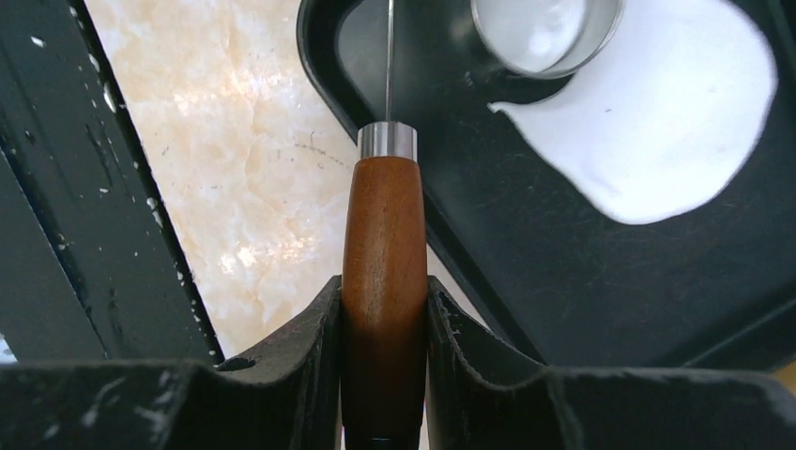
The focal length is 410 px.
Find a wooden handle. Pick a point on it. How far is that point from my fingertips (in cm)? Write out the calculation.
Where the fingertips would meet: at (387, 284), depth ~ 14.9 cm
Wooden handle: at (385, 272), depth ~ 11.0 cm
Ahead = object depth - fingertip depth = 11.0 - 14.9 = -3.9 cm
Right of the fingertips ~ 0.0 cm
Down from the fingertips ~ -0.8 cm
Straight-line distance = sqrt(ahead**2 + right**2 + down**2) = sqrt((-3.9)**2 + 0.0**2 + (-0.8)**2) = 4.0 cm
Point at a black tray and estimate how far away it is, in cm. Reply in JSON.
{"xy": [604, 292], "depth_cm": 26.3}
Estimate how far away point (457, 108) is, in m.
0.22
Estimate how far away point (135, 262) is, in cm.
23.9
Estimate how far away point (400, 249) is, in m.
0.11
